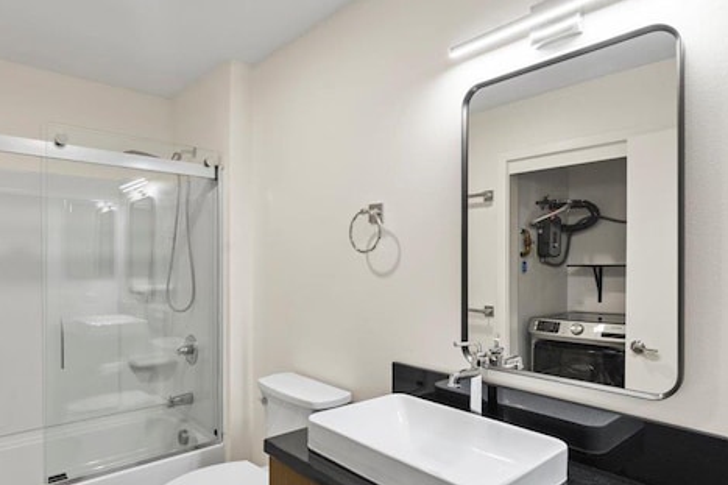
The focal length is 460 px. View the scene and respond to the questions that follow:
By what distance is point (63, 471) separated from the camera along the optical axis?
1.95 meters

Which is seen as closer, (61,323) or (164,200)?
(61,323)

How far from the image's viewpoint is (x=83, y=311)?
6.90 ft

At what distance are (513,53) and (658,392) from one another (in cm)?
102

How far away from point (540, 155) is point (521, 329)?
52 cm

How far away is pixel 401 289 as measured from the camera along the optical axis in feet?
5.80

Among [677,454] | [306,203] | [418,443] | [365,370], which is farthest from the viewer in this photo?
[306,203]

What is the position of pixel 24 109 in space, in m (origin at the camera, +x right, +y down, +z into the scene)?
(-1.95, -0.75, 2.57)

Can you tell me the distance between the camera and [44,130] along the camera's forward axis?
2.02m

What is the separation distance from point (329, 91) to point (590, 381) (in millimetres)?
1561

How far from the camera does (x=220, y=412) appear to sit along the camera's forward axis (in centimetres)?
247

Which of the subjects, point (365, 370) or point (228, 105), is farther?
point (228, 105)

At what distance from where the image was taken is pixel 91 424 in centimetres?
210

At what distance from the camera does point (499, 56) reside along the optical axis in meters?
1.50

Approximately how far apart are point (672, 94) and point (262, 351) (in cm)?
208

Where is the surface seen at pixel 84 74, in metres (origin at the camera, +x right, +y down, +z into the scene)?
(-1.67, -1.00, 2.73)

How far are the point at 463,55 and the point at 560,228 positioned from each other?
661mm

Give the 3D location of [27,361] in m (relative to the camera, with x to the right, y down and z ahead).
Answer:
(-1.89, 0.67, 2.44)

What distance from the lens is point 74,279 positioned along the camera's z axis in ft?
6.83

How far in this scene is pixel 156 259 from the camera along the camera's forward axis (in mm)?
2383

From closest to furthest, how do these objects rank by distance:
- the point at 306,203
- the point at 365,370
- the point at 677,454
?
the point at 677,454 → the point at 365,370 → the point at 306,203

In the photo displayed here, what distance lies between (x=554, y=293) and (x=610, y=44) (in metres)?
0.67

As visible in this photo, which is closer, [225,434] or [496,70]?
[496,70]
